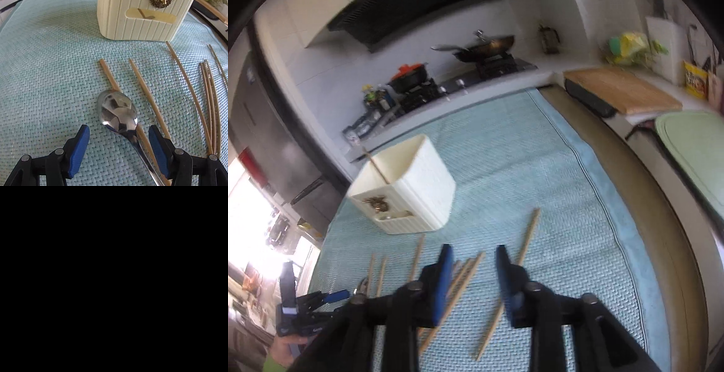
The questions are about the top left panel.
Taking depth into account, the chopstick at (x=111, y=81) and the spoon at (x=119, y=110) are 4.5 centimeters apart.
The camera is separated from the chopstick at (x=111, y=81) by 16.2 centimeters.
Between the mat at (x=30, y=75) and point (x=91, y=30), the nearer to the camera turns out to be the mat at (x=30, y=75).
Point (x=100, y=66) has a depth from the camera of 17.7 centimeters.
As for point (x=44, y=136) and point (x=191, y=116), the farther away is point (x=191, y=116).
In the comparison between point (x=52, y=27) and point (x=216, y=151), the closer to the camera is point (x=216, y=151).
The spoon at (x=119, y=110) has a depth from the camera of 13.3 centimeters.
